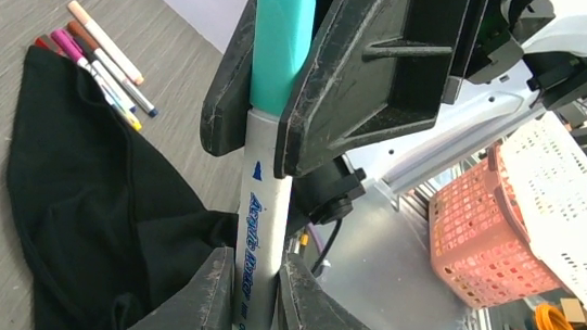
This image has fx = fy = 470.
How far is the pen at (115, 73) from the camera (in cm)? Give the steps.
Actual span ≈ 14.3 cm
Endpoints: (69, 22), (155, 116)
Span in pixels = sqrt((155 - 69)^2 + (116 - 22)^2) = 127 px
Depth = focal length * actual span / span in pixels = 470 * 14.3 / 127 = 52.9 cm
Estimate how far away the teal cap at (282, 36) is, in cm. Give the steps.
Actual span ≈ 1.1 cm
Endpoints: (255, 35), (311, 39)
Span in pixels = sqrt((311 - 255)^2 + (39 - 35)^2) = 56 px
Depth = focal length * actual span / span in pixels = 470 * 1.1 / 56 = 9.2 cm
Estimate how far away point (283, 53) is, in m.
0.095
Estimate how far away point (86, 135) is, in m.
0.469
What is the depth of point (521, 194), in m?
0.774
